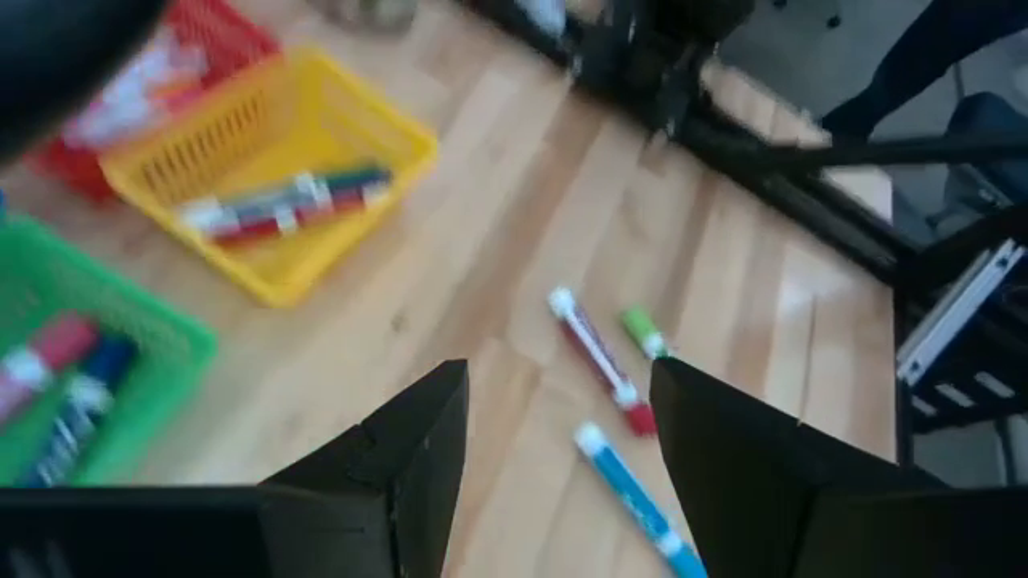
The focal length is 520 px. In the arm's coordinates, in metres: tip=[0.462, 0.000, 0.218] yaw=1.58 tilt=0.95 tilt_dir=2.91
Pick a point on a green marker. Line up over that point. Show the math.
Green marker: at (636, 321)
Spot straight below the gripper: (411, 532)
Gap right in the image ~ 0.152 m
Gap up in the image ~ 0.153 m
Image right, in the arm's axes = (cos(yaw), sin(yaw)) = (cos(1.58), sin(1.58)) = (-0.009, 1.000)
Image up, in the arm's axes = (-sin(yaw), cos(yaw)) = (-1.000, -0.009)
Move = gap right * image right + gap up * image up = 0.152 * (-0.009, 1.000) + 0.153 * (-1.000, -0.009) = (-0.154, 0.151) m
Goal = tip + move = (0.462, 0.000) + (-0.154, 0.151) = (0.308, 0.151) m
Distance to move = sqrt((-0.154)**2 + 0.151**2) = 0.216 m
Lined up before moving (within 0.02 m)? 0.216 >= 0.02, so no
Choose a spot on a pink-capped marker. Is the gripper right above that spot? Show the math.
Pink-capped marker: at (636, 411)
Spot straight below the gripper: (411, 532)
Gap right in the image ~ 0.145 m
Gap up in the image ~ 0.082 m
Image right, in the arm's axes = (cos(yaw), sin(yaw)) = (cos(1.58), sin(1.58)) = (-0.009, 1.000)
Image up, in the arm's axes = (-sin(yaw), cos(yaw)) = (-1.000, -0.009)
Move = gap right * image right + gap up * image up = 0.145 * (-0.009, 1.000) + 0.082 * (-1.000, -0.009) = (-0.083, 0.144) m
Goal = tip + move = (0.462, 0.000) + (-0.083, 0.144) = (0.379, 0.144) m
Distance to move = sqrt((-0.083)**2 + 0.144**2) = 0.166 m
Lined up (within 0.02 m)? 0.166 >= 0.02, so no
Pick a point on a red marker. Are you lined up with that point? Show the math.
Red marker: at (61, 342)
Spot straight below the gripper: (411, 532)
Gap right in the image ~ -0.186 m
Gap up in the image ~ 0.073 m
Image right, in the arm's axes = (cos(yaw), sin(yaw)) = (cos(1.58), sin(1.58)) = (-0.009, 1.000)
Image up, in the arm's axes = (-sin(yaw), cos(yaw)) = (-1.000, -0.009)
Move = gap right * image right + gap up * image up = -0.186 * (-0.009, 1.000) + 0.073 * (-1.000, -0.009) = (-0.071, -0.187) m
Goal = tip + move = (0.462, 0.000) + (-0.071, -0.187) = (0.391, -0.187) m
Distance to move = sqrt((-0.071)**2 + (-0.187)**2) = 0.200 m
Lined up (within 0.02 m)? 0.200 >= 0.02, so no
